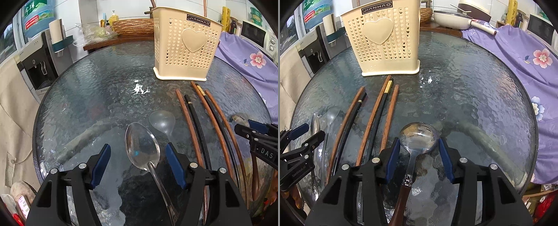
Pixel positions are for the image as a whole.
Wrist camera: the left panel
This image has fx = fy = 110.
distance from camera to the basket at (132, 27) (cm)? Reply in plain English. From the lens, the basket at (132, 27) is about 53.0cm away.
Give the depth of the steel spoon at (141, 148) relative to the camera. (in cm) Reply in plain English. From the look of it, the steel spoon at (141, 148) is 12.4cm from the camera.
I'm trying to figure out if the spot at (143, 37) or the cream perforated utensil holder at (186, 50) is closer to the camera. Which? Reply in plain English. Comparing the spot at (143, 37) with the cream perforated utensil holder at (186, 50), the nearer to the camera is the cream perforated utensil holder at (186, 50).
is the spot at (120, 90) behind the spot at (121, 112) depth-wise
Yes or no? yes
